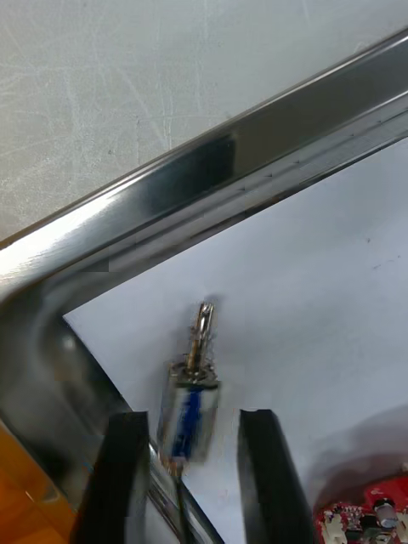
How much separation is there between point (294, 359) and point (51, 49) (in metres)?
0.123

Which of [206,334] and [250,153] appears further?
[206,334]

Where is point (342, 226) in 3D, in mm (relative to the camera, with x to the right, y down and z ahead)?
(47, -12, 106)

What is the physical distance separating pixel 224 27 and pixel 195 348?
97 millimetres

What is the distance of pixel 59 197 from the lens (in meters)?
0.103

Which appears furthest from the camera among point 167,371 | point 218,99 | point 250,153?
point 167,371

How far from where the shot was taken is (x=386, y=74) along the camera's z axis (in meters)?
0.069

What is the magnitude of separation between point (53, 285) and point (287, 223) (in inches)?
2.83

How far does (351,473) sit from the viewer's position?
133 mm

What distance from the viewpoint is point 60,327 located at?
0.108m

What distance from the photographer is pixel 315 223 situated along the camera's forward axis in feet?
0.347

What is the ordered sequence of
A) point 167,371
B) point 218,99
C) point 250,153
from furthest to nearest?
point 167,371 > point 218,99 > point 250,153

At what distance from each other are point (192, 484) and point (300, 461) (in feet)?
0.144

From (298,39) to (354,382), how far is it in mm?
115

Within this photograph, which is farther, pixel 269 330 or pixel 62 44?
pixel 269 330

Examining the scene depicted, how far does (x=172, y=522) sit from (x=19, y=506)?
5.8 centimetres

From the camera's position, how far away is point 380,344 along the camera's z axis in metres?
0.118

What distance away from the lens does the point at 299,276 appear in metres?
0.110

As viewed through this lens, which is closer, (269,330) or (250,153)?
(250,153)

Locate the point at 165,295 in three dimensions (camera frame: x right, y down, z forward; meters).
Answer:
(-0.010, 0.010, 0.111)

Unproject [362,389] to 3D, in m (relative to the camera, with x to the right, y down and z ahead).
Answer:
(0.062, 0.047, 0.123)

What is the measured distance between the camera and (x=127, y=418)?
0.317ft

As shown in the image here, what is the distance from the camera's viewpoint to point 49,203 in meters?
0.103
